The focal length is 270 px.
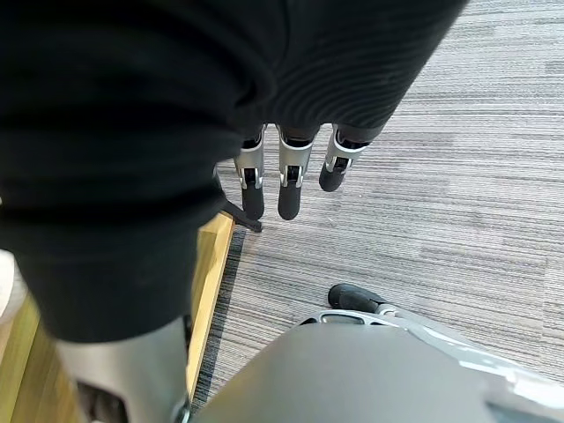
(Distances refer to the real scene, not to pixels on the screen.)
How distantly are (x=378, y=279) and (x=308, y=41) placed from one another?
21.50 inches

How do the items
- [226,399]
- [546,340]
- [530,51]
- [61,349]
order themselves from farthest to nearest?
[530,51], [546,340], [226,399], [61,349]

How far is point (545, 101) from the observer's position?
0.500 meters

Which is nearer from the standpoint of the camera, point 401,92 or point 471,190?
point 401,92

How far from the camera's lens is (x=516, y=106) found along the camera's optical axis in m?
0.516

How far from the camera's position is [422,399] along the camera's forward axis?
0.093 meters

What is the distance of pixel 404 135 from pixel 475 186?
0.175m

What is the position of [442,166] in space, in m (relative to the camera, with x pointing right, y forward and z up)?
(0.341, 0.540, 0.113)

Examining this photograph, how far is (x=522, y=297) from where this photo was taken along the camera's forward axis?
44.8 centimetres

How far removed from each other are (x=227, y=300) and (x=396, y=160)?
49.8 centimetres

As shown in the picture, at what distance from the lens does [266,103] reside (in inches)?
2.36

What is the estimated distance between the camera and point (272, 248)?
0.627 m

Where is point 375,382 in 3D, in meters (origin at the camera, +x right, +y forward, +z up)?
(0.036, 0.095, -0.058)

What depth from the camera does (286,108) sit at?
6.4 cm

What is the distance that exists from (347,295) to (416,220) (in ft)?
0.670

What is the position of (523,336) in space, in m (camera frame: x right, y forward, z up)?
(0.416, 0.436, -0.192)

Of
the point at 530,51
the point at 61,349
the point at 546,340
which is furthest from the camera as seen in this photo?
the point at 530,51

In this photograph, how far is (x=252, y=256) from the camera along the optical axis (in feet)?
2.103

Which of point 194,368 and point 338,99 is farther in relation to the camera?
point 194,368

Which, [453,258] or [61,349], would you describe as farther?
[453,258]

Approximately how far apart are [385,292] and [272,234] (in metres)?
0.272

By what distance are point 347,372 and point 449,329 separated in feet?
1.607

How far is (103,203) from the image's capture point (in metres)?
0.044
